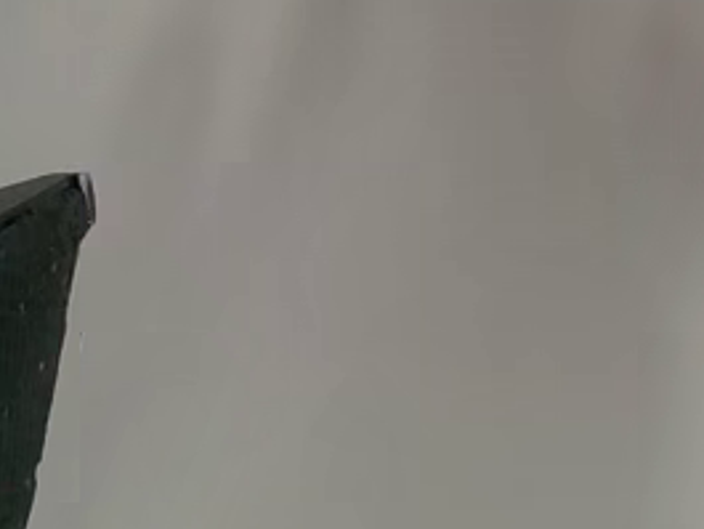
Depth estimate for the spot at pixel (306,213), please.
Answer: 18.3 cm
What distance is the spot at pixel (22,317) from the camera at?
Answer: 8.8 cm
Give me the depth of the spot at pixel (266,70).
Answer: 19.3 cm
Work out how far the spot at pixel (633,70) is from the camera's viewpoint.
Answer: 19.0 cm
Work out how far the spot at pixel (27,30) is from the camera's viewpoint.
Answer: 19.7 cm
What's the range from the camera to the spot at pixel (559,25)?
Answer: 19.4 cm
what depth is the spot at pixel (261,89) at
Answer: 19.2 cm
